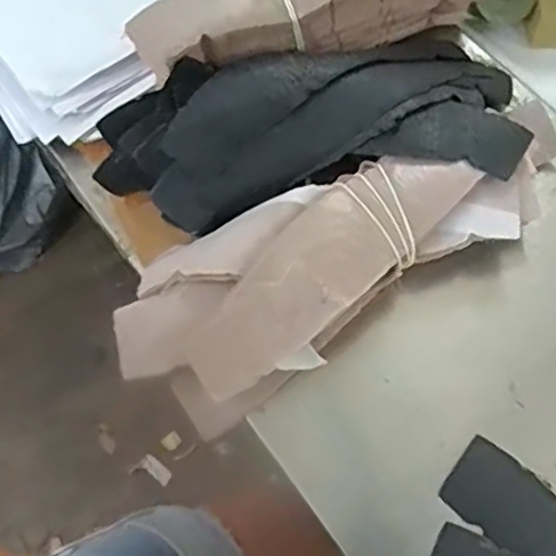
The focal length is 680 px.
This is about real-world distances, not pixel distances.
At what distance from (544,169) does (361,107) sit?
0.106 m

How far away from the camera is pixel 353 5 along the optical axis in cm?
33.2

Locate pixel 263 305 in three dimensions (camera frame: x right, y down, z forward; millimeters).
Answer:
(-6, 12, 297)

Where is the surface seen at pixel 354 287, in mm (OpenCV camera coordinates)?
(34, 4, 298)

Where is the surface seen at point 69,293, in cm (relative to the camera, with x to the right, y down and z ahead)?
(-34.7, 2.6, 114.4)

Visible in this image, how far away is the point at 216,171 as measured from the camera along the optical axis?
33.3 centimetres

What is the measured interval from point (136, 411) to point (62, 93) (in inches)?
29.24

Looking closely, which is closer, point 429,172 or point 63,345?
point 429,172

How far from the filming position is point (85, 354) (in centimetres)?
108.0

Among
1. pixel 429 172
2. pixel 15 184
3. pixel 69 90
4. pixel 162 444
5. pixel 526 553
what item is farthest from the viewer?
pixel 15 184

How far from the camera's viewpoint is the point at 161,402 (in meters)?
1.044

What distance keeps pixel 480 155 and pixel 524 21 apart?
0.448 feet

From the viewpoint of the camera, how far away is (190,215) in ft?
1.122

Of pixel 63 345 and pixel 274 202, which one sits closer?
pixel 274 202

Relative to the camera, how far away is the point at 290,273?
300 mm

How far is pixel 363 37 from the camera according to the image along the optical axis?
0.364 meters

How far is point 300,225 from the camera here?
0.310 metres

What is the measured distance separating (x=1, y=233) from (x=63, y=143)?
823mm

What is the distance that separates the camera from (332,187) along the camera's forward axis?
0.320 m

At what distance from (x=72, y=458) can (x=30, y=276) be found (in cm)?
33.2

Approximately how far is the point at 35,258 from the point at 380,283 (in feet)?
3.308

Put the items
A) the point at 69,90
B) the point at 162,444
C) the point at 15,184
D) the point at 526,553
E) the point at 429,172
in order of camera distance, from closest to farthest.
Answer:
the point at 526,553 → the point at 429,172 → the point at 69,90 → the point at 162,444 → the point at 15,184

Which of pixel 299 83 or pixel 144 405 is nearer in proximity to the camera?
pixel 299 83
